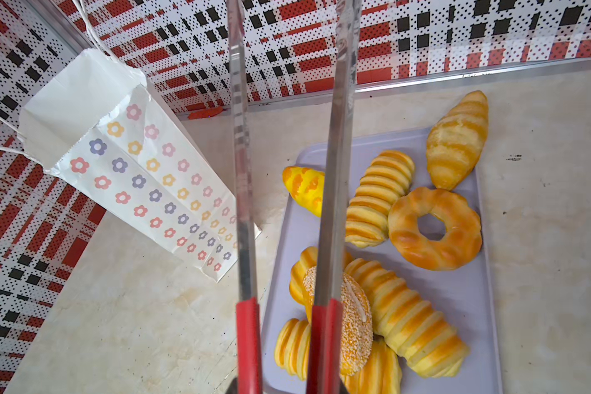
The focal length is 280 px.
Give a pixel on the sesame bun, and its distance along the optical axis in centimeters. <357, 312>, 27.5 centimetres
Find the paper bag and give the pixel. <139, 180>
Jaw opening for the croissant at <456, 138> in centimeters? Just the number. 6.8
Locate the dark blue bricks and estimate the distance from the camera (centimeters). no dark blue bricks visible
